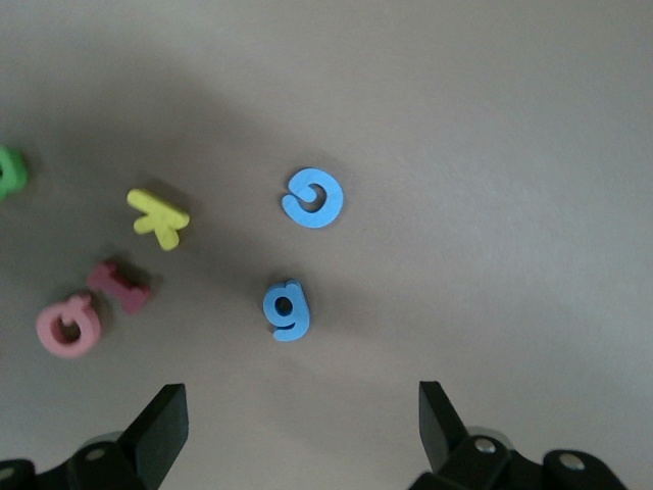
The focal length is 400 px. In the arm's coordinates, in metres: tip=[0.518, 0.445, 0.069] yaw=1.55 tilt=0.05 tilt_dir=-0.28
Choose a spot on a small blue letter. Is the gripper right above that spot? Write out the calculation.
Small blue letter: pixel (307, 178)
Where the gripper would land: (311, 327)
Error right in the image ≈ -0.001 m
Error up in the image ≈ 0.088 m
Image right, in the arm's axes = (cos(yaw), sin(yaw)) = (cos(1.55), sin(1.55)) = (0.021, 1.000)
Image up, in the arm's axes = (-sin(yaw), cos(yaw)) = (-1.000, 0.021)
Move = error right × image right + error up × image up = -0.001 × (0.021, 1.000) + 0.088 × (-1.000, 0.021) = (-0.088, 0.001) m
Goal = tip + move = (0.518, 0.445) + (-0.088, 0.001) = (0.430, 0.446) m
Distance to move = √((-0.088)² + 0.001²) = 0.088 m
Lined up (within 0.02 m)? 0.088 ≥ 0.02, so no
